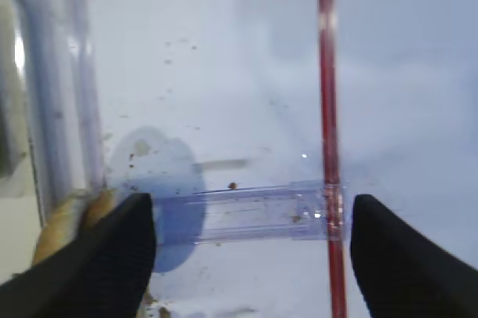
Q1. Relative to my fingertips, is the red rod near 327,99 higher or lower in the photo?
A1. The red rod near 327,99 is higher in the photo.

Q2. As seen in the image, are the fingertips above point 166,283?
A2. Yes.

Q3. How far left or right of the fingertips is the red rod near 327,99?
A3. Roughly 5.1 cm right.

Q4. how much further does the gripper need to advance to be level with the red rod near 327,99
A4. Approximately 14.6 cm.

